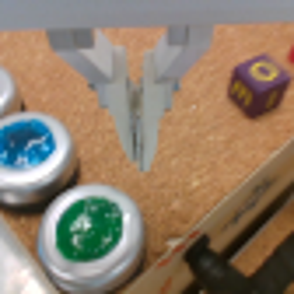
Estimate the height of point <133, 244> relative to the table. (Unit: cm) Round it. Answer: 3 cm.
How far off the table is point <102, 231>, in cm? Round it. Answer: 4 cm.
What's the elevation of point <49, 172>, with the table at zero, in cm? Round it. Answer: 4 cm.
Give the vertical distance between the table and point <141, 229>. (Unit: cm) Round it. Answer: 3 cm.
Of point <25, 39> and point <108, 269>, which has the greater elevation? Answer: Point <108, 269>.
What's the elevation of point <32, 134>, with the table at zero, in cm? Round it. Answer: 4 cm.
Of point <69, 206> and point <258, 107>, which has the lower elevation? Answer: Point <258, 107>.
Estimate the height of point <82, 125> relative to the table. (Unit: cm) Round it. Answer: 0 cm.
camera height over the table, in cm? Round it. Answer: 26 cm.
